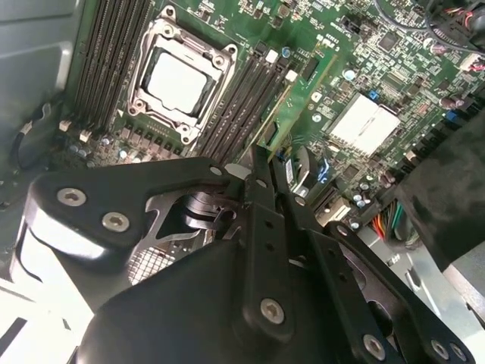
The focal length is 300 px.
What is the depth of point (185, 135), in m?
0.287
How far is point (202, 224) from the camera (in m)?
0.113
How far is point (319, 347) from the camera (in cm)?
6.9
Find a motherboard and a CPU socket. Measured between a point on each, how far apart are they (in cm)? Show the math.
Motherboard: at (349, 96), depth ≈ 25.6 cm
CPU socket: at (183, 76), depth ≈ 25.3 cm
Gap across the image ≈ 14.3 cm
Depth gap = 25.6 - 25.3 = 0.3 cm
Total distance = √(gap across the image² + depth gap²) = √(14.3² + 0.3²) = 14.3 cm
